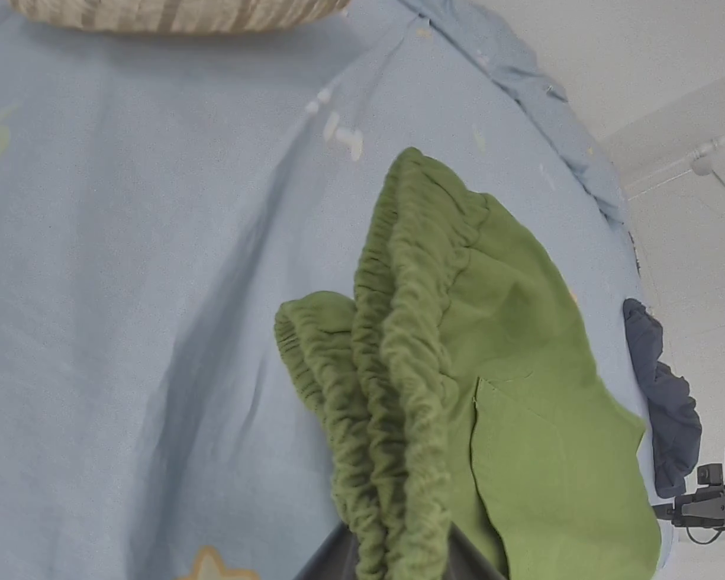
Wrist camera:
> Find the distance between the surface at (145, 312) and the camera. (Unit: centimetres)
9.9
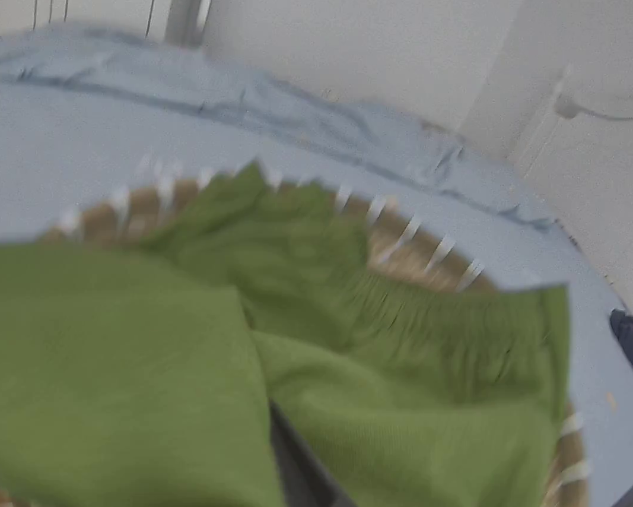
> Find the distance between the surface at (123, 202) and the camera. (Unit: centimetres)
12.3
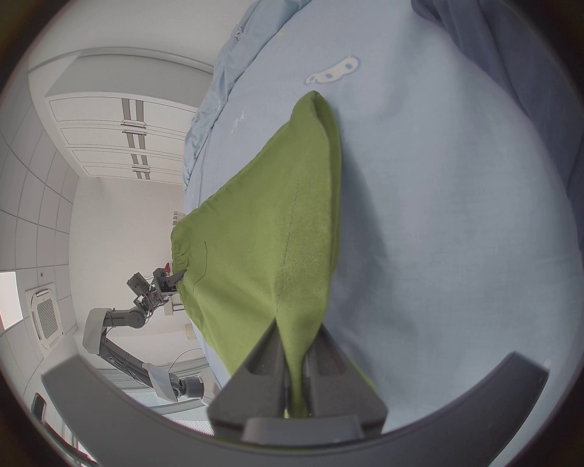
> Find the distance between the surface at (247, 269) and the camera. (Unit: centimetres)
15.8
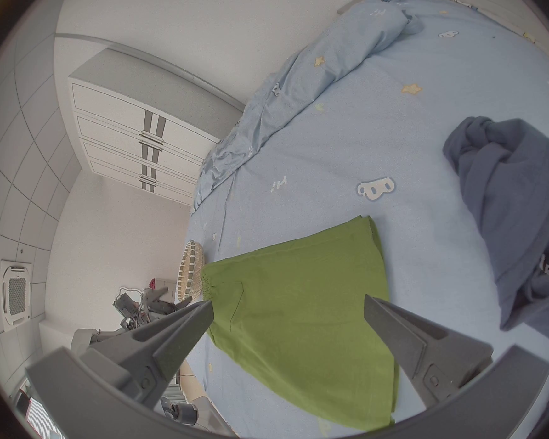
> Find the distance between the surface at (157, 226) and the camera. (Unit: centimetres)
288.1
